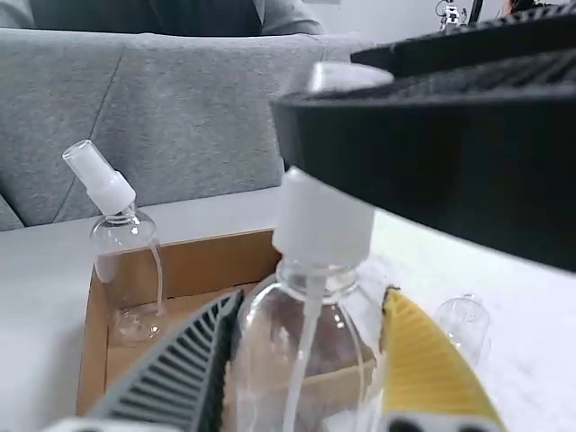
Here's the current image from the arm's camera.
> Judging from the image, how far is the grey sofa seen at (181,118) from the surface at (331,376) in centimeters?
40.2 centimeters
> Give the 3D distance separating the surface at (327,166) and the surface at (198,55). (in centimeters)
40.8 centimeters
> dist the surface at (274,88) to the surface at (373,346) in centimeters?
42.4 centimeters
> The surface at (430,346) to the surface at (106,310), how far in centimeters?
26.4 centimeters
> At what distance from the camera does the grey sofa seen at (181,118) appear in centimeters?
45.2 centimeters
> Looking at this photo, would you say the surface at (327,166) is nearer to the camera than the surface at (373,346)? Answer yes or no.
Yes
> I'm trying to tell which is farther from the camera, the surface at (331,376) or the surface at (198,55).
The surface at (198,55)
